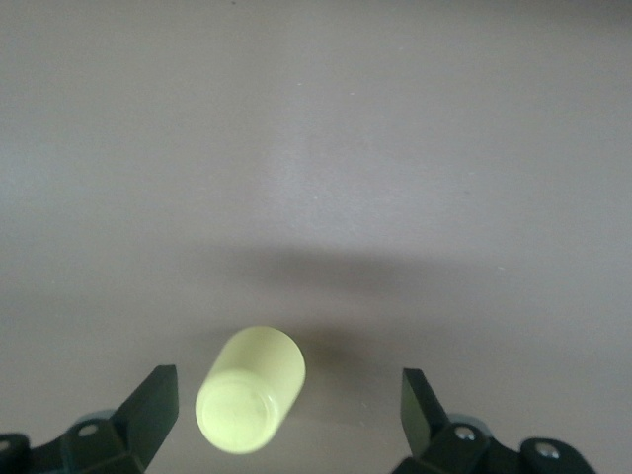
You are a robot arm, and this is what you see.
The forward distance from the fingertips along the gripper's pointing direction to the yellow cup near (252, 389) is 3.1 in.
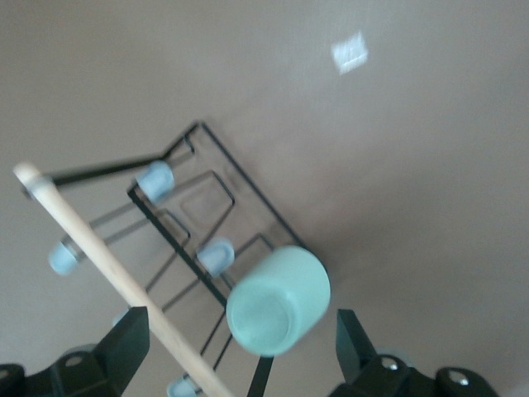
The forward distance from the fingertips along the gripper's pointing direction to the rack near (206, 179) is 8.5 in.
